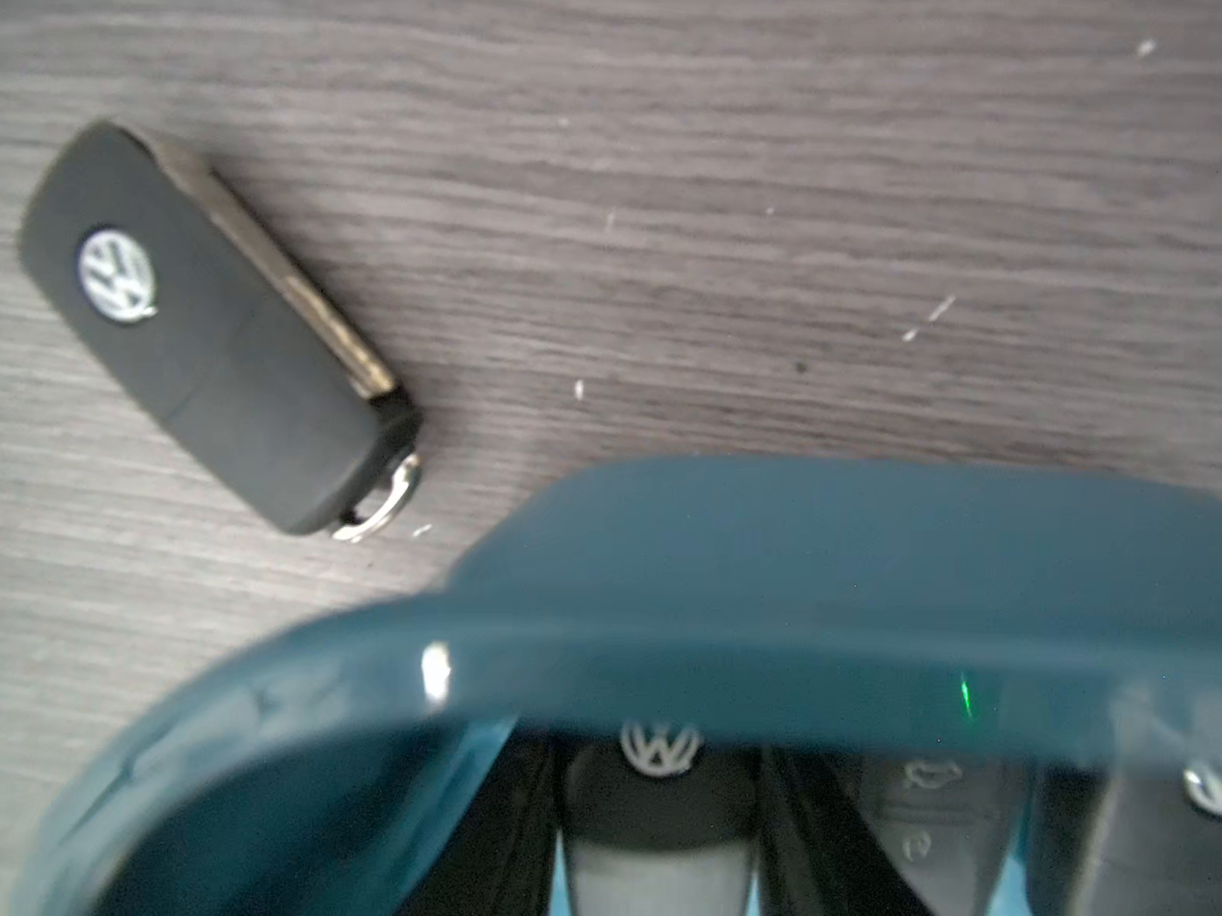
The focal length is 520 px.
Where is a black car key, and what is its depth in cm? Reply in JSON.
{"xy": [182, 295], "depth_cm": 8.0}
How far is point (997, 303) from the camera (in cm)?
8.1
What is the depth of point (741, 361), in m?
0.09
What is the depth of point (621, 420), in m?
0.09
